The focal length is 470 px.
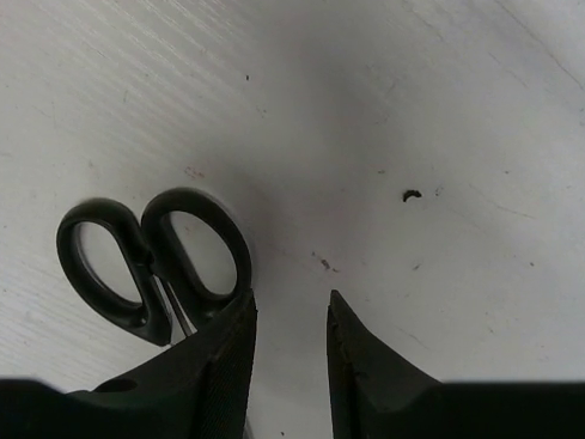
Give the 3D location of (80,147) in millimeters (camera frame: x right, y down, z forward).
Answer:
(-64, -22, 145)

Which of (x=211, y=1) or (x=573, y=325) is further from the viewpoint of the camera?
(x=573, y=325)

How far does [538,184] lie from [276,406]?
0.138 meters

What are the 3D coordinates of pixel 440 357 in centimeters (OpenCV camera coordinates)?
(5.7, 5.3, 17.6)

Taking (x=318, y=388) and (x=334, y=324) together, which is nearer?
(x=334, y=324)

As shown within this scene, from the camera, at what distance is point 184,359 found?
8.9 centimetres

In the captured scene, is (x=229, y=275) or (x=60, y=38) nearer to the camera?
(x=60, y=38)

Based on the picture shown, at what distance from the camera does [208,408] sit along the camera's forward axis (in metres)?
0.077

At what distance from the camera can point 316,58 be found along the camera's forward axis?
12.4 centimetres

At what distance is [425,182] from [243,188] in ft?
0.181

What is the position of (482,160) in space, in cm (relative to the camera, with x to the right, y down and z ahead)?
(5.5, -1.7, 13.4)

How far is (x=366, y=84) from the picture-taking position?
126 millimetres

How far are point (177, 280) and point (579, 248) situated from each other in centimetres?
13.3

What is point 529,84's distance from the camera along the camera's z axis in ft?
0.399

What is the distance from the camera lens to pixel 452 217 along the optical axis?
144 millimetres

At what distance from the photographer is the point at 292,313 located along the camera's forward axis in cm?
17.2

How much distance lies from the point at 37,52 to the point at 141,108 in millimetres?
30

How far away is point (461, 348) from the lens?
0.566ft

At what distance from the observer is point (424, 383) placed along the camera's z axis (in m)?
0.075

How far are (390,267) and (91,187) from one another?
0.101 metres

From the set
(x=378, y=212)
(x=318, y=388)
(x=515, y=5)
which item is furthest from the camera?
(x=318, y=388)

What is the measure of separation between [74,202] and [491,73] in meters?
0.132

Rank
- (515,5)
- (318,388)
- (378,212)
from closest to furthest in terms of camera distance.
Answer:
(515,5) < (378,212) < (318,388)
